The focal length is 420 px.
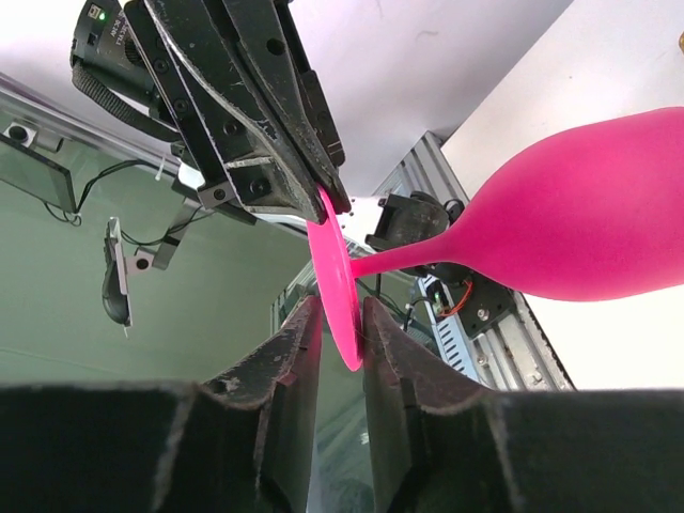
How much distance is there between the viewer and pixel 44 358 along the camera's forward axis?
1.315m

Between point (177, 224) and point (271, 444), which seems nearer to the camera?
point (271, 444)

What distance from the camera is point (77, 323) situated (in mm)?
1283

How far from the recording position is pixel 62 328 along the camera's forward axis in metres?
1.280

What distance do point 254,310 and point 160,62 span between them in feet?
4.442

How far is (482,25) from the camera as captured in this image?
64.5 centimetres

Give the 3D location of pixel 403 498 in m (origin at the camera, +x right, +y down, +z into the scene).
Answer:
(0.009, 0.038, 0.065)

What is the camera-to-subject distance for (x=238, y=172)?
7.95 inches

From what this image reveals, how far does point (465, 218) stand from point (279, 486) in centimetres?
13.6

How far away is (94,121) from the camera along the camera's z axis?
66.9 cm

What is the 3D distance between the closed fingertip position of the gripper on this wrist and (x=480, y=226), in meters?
0.065

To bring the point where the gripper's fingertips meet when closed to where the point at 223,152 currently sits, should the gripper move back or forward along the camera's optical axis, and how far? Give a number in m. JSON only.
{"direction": "forward", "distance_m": 0.047}

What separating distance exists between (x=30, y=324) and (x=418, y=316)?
48.87 inches

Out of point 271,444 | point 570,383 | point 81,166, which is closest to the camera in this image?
point 271,444

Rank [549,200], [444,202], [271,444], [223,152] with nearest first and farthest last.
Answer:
[271,444], [549,200], [223,152], [444,202]

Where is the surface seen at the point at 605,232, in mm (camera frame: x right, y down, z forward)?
(95, -9, 151)

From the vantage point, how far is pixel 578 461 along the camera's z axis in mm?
31

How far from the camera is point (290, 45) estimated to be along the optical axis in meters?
0.206

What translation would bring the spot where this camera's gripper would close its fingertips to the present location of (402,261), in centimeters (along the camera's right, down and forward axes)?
(2.4, -1.5, 1.6)

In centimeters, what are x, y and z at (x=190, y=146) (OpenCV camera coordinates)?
(-7.7, -5.4, 20.7)

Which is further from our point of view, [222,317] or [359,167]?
[222,317]

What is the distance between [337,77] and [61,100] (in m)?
0.432

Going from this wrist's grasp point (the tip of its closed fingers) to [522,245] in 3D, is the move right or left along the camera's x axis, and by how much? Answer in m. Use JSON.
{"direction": "right", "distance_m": 0.070}

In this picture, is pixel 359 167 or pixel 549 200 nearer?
pixel 549 200

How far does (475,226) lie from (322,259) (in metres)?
0.063

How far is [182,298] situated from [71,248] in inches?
13.76

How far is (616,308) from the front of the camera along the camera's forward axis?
38.2 cm
